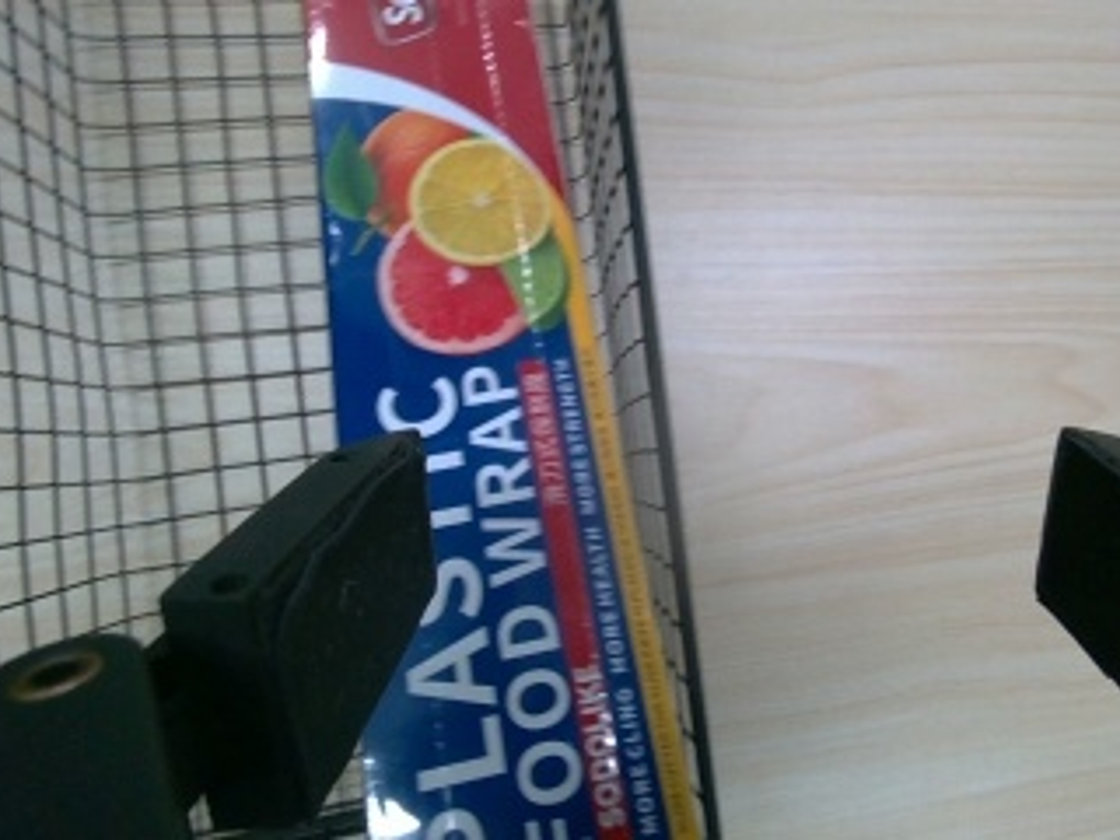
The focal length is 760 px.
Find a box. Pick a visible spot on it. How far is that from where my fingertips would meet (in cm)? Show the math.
Where the fingertips would meet: pixel (726, 470), depth ≈ 11.4 cm
Box: pixel (484, 351), depth ≈ 14.4 cm
Ahead = object depth − fingertip depth = 14.4 − 11.4 = 3.0 cm
Right of the fingertips ≈ -4.3 cm
Down from the fingertips ≈ -2.1 cm
Distance = √(ahead² + right² + down²) = √(3.0² + (-4.3)² + (-2.1)²) = 5.6 cm
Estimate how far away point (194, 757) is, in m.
0.065
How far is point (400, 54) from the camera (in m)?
0.164
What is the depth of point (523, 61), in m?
0.168
